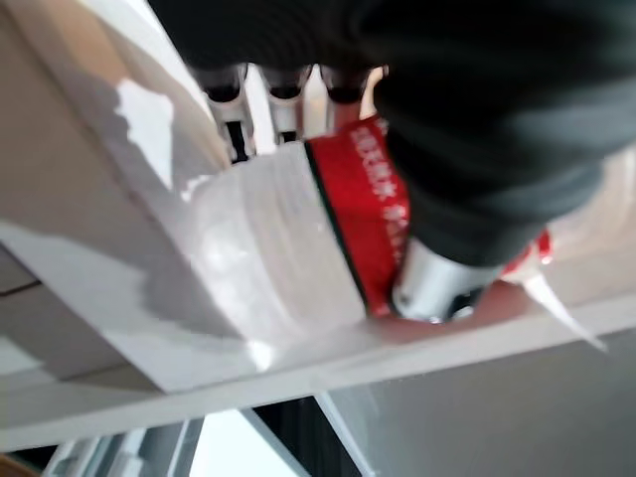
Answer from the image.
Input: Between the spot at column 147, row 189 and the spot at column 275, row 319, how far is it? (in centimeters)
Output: 5.4
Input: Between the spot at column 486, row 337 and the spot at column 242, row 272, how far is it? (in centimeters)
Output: 8.1
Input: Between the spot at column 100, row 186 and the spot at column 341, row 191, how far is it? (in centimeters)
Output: 6.4
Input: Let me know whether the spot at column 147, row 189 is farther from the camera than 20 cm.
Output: no
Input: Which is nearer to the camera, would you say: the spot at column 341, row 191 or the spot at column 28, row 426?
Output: spot at column 341, row 191
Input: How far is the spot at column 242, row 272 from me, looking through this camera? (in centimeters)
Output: 9.7
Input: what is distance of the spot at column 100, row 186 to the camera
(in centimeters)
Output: 8.2
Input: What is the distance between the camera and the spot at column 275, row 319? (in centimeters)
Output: 10.0
